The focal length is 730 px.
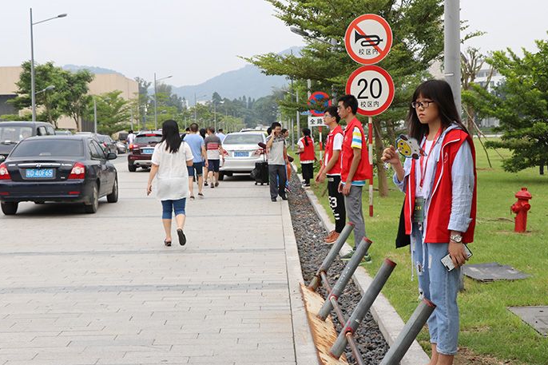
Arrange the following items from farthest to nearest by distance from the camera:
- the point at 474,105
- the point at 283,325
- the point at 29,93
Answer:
1. the point at 29,93
2. the point at 474,105
3. the point at 283,325

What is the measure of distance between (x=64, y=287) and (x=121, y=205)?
8.46 m

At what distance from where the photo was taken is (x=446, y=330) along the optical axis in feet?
13.5

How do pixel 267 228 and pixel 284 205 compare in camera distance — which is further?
pixel 284 205

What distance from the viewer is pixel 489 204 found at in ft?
49.9

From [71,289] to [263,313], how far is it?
7.23ft

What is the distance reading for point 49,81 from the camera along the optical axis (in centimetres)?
6624

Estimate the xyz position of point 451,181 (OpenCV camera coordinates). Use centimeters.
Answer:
(100, 0, 408)

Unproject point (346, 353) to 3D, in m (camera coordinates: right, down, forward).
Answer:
(0.54, 1.28, 5.47)

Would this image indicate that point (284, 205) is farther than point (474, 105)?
No

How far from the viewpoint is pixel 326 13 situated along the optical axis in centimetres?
1692

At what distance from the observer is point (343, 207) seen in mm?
9456

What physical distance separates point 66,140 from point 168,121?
206 inches

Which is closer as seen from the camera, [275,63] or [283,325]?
[283,325]

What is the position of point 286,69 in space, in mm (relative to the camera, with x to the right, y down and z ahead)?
(298, -2724, 17399)

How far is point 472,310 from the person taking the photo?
235 inches

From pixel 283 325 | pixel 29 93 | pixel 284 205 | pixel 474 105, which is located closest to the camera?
pixel 283 325

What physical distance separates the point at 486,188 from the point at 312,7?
269 inches

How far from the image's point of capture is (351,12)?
53.9 feet

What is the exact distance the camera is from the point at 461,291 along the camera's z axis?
6731 mm

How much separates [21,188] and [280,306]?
26.8 ft

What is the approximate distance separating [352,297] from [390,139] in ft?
41.6

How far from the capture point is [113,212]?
1460cm
